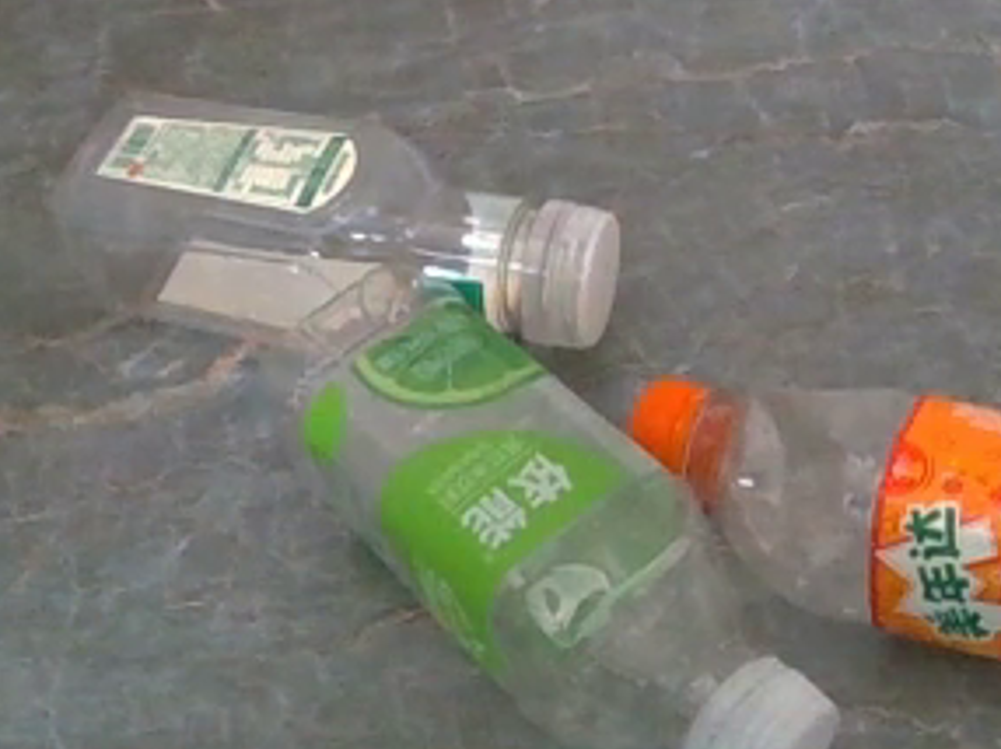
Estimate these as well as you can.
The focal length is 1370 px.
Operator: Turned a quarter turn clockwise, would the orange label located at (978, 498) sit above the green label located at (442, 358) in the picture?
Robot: no
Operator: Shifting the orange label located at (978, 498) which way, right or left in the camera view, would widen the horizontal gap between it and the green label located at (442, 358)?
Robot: right
